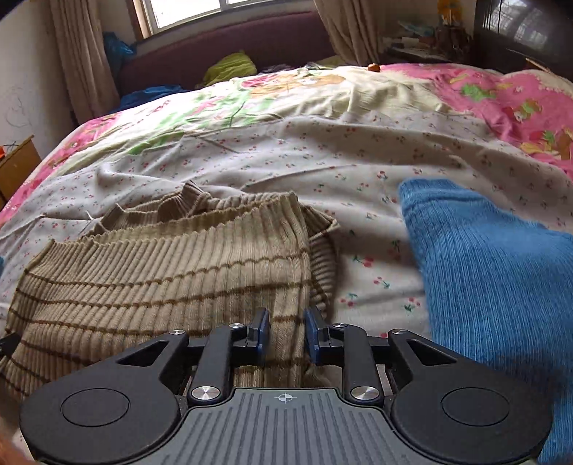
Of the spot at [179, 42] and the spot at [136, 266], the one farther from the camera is the spot at [179, 42].
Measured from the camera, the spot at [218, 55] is 1.630 metres away.
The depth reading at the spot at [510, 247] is 0.143 metres.
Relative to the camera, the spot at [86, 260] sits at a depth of 0.252 metres.
